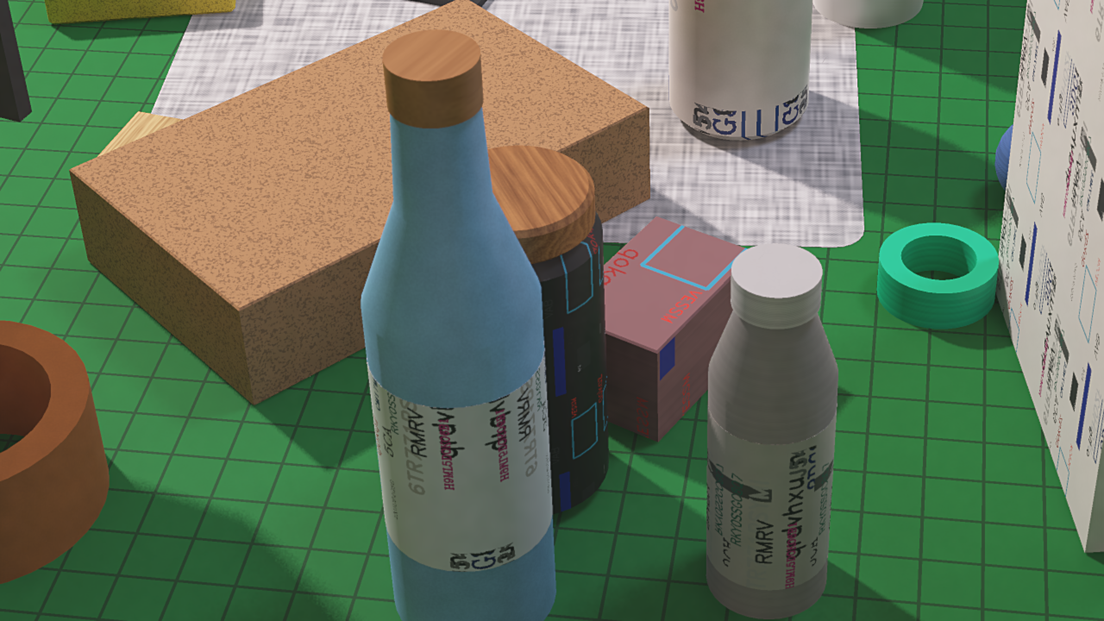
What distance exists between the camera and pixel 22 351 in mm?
849

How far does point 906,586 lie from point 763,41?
30.0 cm

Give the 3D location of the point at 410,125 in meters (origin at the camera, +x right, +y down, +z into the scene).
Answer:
(-0.043, -0.056, 0.662)

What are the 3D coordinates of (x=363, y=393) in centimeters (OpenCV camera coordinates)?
(-7.8, 3.4, 89.6)

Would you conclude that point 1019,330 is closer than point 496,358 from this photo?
No

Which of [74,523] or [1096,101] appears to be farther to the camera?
[74,523]

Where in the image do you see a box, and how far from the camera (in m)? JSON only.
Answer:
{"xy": [663, 323], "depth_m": 0.850}

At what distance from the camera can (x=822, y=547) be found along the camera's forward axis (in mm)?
779

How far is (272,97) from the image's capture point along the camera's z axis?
983 mm

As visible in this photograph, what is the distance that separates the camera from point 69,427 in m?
0.812

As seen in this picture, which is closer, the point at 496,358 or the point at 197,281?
the point at 496,358

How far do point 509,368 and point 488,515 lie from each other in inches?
2.40

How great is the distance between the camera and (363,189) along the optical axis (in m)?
0.923

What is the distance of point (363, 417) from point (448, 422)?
176 millimetres

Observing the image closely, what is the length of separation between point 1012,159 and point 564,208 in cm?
22.7

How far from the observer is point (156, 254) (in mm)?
905

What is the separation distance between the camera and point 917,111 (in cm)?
104.8

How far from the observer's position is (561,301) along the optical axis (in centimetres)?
76.7
